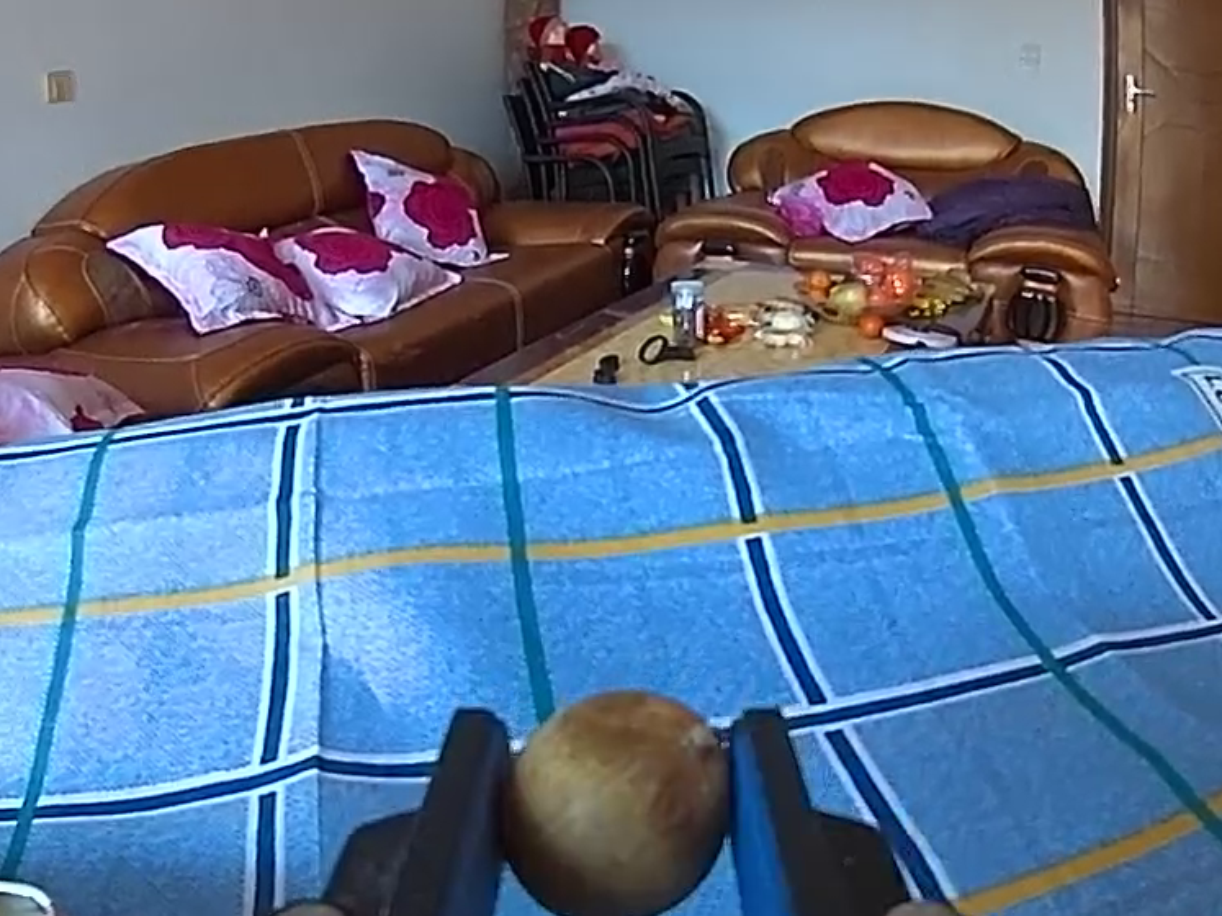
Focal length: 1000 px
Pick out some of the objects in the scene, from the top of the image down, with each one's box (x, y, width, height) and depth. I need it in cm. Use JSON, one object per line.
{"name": "brown leather sofa", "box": [656, 101, 460, 239], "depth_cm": 291.9}
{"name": "pink and white pillow", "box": [352, 150, 142, 118], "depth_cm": 297.1}
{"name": "pink and white pillow", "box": [769, 162, 163, 80], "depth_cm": 321.6}
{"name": "pink and white pillow", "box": [108, 224, 209, 111], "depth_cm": 206.5}
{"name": "pink and white pillow", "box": [272, 224, 189, 108], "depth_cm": 239.4}
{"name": "coffee table", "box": [471, 258, 718, 128], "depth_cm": 181.9}

